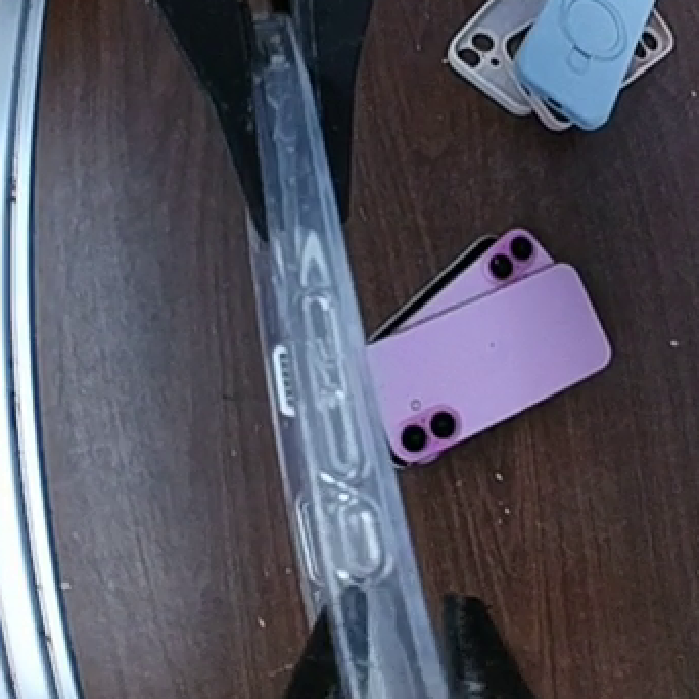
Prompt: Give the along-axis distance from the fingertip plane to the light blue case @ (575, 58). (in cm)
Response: 40.2 cm in the pointing direction.

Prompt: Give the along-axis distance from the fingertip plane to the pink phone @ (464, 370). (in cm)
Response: 26.6 cm in the pointing direction.

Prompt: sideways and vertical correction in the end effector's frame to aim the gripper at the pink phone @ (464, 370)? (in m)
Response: Shift 0.033 m right and 0.125 m down.

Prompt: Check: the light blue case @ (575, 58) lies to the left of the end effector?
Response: no

